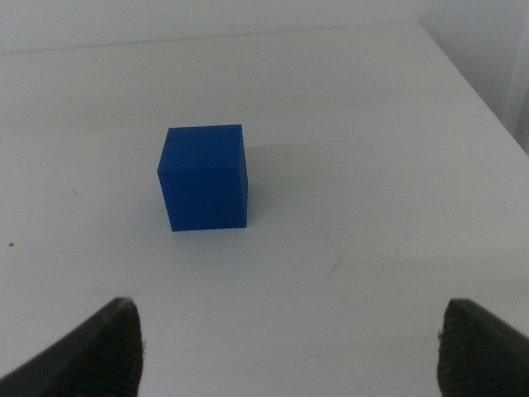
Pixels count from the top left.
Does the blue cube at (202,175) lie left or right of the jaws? left
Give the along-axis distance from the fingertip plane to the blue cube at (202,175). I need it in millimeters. 189 mm
